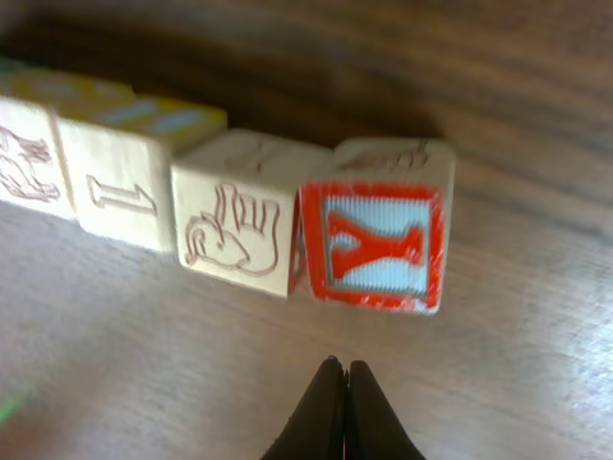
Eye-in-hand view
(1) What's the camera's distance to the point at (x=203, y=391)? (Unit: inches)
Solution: 7.3in, roughly.
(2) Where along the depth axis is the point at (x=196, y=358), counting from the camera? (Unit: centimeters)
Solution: 17.6cm, roughly.
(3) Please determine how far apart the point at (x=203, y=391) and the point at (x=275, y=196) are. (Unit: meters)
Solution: Roughly 0.130m in a straight line.
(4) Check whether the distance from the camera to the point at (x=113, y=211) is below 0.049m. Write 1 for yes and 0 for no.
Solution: 0
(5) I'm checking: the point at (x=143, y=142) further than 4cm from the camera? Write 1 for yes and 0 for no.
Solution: 1
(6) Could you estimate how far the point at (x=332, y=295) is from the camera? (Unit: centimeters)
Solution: 9.4cm or so.
